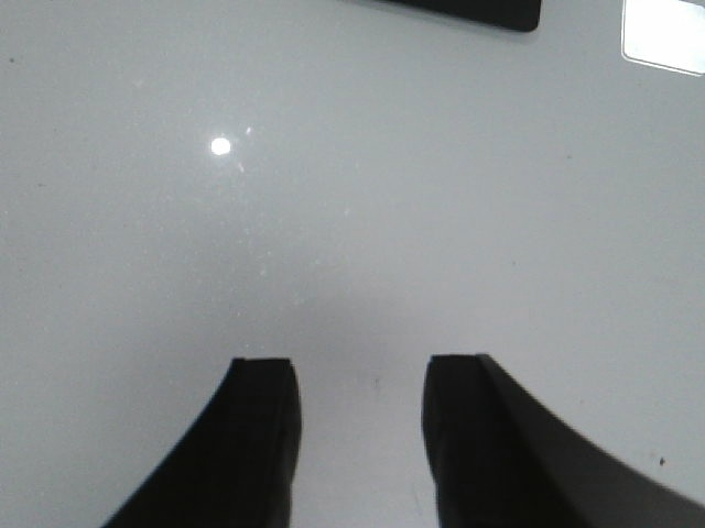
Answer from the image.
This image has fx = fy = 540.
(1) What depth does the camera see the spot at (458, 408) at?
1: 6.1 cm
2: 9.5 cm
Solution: 2: 9.5 cm
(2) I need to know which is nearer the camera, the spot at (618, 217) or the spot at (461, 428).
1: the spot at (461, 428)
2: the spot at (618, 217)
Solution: 1: the spot at (461, 428)
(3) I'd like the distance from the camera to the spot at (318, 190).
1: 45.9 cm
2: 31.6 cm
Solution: 2: 31.6 cm
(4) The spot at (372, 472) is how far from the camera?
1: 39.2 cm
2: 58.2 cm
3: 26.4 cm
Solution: 3: 26.4 cm
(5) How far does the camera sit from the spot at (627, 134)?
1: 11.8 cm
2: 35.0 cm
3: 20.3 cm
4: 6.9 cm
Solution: 2: 35.0 cm
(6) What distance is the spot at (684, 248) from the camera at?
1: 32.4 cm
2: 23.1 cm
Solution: 1: 32.4 cm
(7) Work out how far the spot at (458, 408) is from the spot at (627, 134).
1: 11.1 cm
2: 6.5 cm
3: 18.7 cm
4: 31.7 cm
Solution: 4: 31.7 cm
